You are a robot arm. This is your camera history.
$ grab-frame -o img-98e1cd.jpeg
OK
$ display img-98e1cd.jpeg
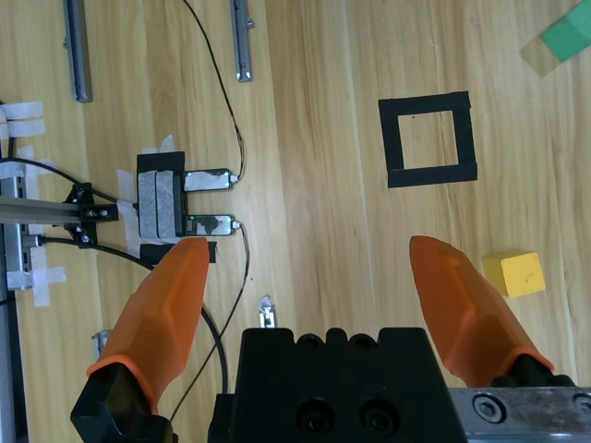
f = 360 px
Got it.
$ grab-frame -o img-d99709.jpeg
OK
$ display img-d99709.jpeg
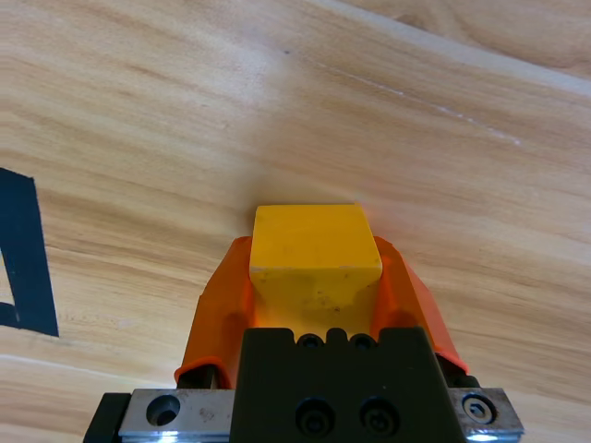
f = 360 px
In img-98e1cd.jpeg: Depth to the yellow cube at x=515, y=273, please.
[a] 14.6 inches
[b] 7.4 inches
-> a
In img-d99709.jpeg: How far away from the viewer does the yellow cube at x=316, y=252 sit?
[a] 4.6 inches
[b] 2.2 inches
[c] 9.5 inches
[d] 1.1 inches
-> a
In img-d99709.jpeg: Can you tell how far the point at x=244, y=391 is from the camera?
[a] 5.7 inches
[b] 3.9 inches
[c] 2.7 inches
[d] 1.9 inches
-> c
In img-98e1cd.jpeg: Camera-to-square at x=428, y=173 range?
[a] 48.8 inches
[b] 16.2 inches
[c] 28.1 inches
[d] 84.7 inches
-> b
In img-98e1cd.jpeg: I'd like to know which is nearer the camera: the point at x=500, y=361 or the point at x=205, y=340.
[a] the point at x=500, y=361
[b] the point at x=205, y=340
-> a
